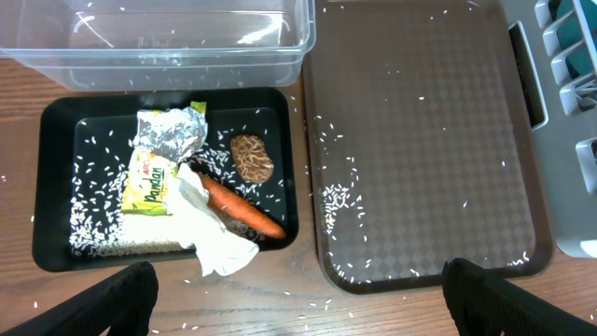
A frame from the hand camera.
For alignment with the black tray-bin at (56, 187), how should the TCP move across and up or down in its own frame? The gripper should go 27.3cm left and 9.4cm down.
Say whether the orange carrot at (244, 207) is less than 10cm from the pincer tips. No
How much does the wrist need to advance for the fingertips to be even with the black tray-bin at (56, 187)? Something like 22.0cm.
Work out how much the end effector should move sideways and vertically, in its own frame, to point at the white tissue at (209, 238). In gripper coordinates, pointing the fingers straight at the white tissue at (209, 238) calls for a shift of 8.8cm left and 11.9cm down.
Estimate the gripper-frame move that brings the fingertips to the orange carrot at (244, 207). The gripper should go 6.3cm left, 11.8cm down and 21.7cm forward.
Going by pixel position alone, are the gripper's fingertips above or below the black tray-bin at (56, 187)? The gripper's fingertips appear below the black tray-bin at (56, 187) in the image.
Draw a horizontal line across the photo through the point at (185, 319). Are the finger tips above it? Yes.
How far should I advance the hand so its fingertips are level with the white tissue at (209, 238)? Around 16.3cm to go.
